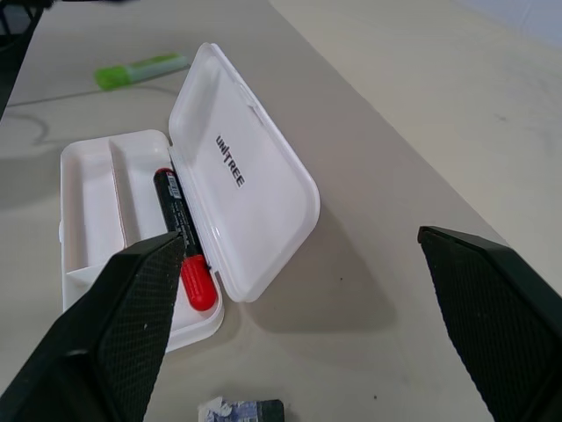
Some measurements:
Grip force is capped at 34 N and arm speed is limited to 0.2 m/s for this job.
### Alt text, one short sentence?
An open white case holds a marker on a table, between black gripper fingers.

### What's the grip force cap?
34 N

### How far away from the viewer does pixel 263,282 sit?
184 millimetres

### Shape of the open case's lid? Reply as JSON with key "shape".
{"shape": "rounded rectangle"}

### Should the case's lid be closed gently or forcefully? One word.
Gently

